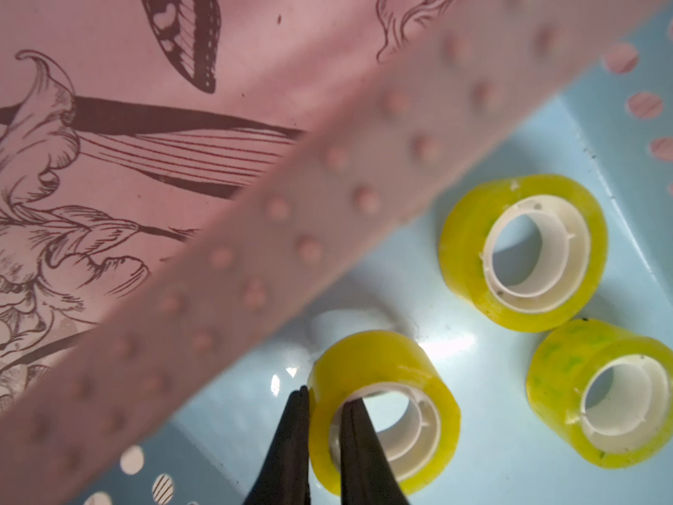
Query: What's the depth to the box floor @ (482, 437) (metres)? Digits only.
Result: 0.129
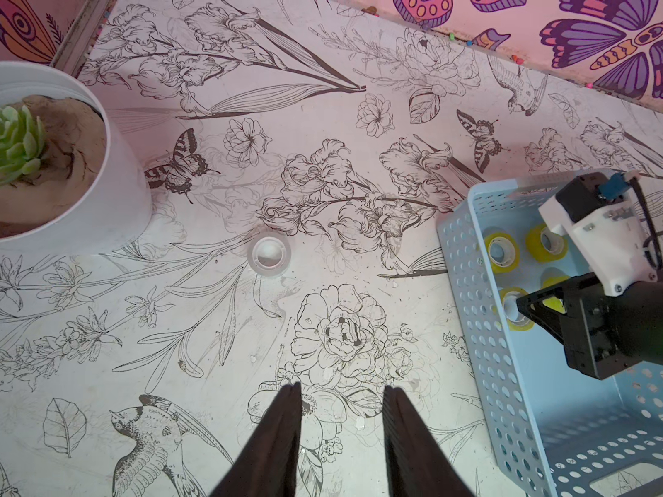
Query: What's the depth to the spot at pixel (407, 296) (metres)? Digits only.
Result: 0.330
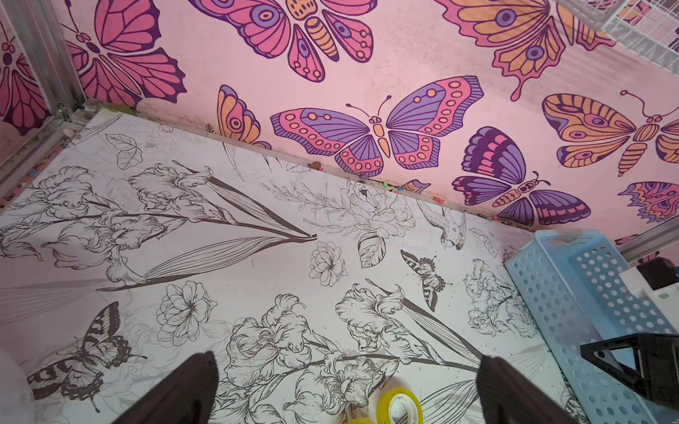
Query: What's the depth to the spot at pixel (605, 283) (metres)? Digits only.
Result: 0.504
